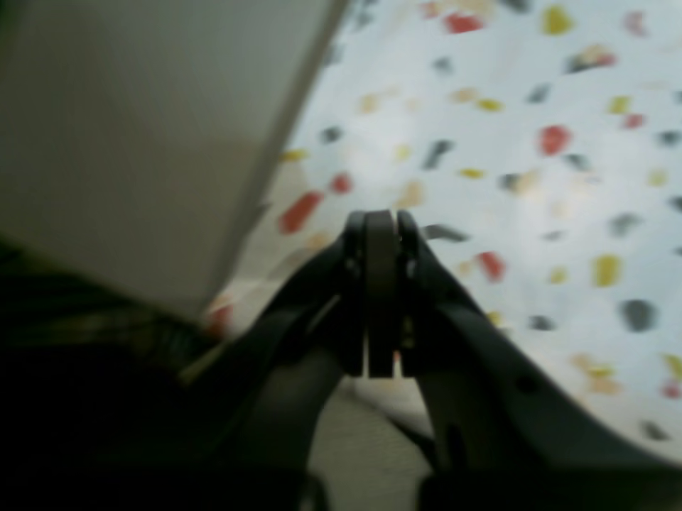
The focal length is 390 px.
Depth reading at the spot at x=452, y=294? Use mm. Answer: 85 mm
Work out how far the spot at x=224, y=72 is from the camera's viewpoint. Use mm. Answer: 189 mm
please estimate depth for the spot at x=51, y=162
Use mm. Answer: 203 mm
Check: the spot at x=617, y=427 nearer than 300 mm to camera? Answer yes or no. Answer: yes
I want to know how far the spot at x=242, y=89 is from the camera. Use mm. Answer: 187 mm
